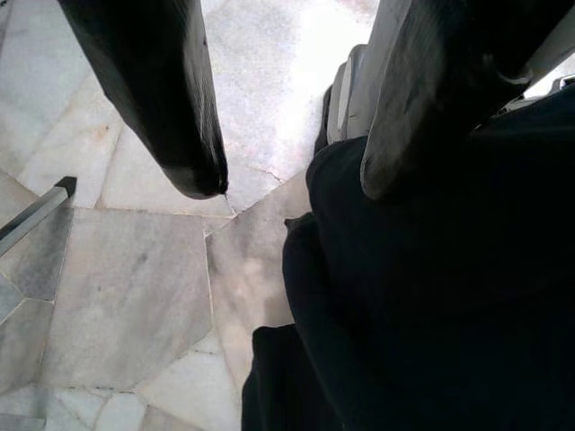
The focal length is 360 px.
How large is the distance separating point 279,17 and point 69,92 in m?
0.385

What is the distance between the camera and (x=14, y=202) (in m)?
0.613

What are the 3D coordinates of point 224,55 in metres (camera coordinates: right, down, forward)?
(-0.109, -0.279, 0.614)

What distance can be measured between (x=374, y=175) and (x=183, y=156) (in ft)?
0.152

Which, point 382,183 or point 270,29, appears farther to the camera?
point 270,29

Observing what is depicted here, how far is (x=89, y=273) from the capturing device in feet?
1.995

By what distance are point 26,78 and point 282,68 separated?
44.5 centimetres

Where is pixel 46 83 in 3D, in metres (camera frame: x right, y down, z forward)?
(-0.419, -0.233, 0.623)

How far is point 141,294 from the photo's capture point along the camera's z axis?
60.3 cm

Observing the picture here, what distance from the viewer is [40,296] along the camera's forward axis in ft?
2.002

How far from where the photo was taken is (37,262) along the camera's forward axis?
0.611 meters

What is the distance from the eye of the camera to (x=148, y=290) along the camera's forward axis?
1.977ft

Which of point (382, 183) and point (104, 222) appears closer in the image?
point (382, 183)

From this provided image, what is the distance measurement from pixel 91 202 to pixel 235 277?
27.9 cm

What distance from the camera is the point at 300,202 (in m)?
0.596

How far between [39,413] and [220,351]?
33.0 cm

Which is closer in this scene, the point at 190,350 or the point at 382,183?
the point at 382,183

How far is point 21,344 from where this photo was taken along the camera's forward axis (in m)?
0.610

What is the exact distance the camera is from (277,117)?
0.605 meters

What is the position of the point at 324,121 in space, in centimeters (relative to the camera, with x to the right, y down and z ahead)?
(5.9, -15.8, 58.8)

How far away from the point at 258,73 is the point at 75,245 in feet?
1.399
